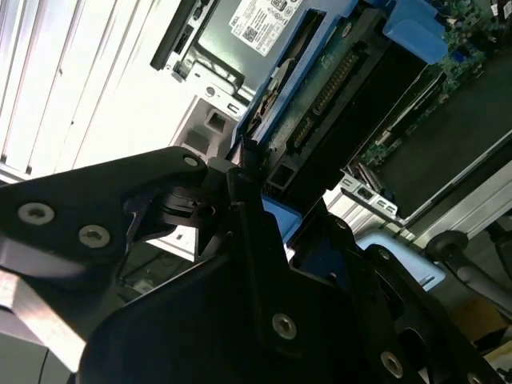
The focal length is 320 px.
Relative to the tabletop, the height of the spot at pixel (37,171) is 0.0 centimetres.
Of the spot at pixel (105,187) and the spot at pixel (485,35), the spot at pixel (105,187) is higher.
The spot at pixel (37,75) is 0.0 centimetres above the tabletop.
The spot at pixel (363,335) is 42.9 centimetres above the tabletop.
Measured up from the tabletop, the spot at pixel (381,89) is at 36.6 centimetres.
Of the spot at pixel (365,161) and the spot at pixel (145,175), the spot at pixel (145,175) is higher.
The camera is 47.1 centimetres above the tabletop.
